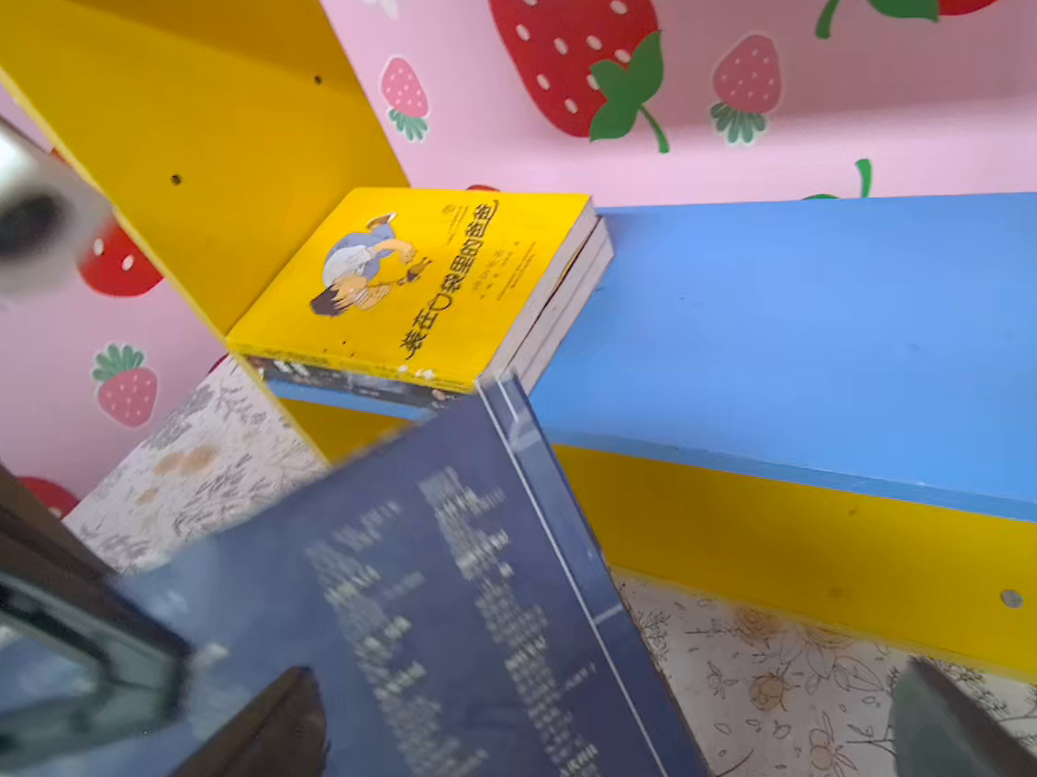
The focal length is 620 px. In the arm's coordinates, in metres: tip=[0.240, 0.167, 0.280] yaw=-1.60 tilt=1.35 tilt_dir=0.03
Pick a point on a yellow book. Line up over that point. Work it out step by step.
Yellow book: at (422, 271)
Going straight down, the gripper lands: below the picture
Offset right in the picture ≈ -0.135 m
Offset up in the picture ≈ 0.286 m
Picture right, in the arm's axes = (cos(yaw), sin(yaw)) = (cos(-1.60), sin(-1.60)) = (-0.029, -1.000)
Picture up, in the arm's axes = (-sin(yaw), cos(yaw)) = (1.000, -0.029)
Move = offset right * picture right + offset up * picture up = -0.135 * (-0.029, -1.000) + 0.286 * (1.000, -0.029) = (0.290, 0.127) m
Target = tip + move = (0.240, 0.167) + (0.290, 0.127) = (0.530, 0.294) m
Distance to move = sqrt(0.290^2 + 0.127^2) = 0.317 m
Lined up to begin with (within 0.02 m)? 0.317 >= 0.02, so no
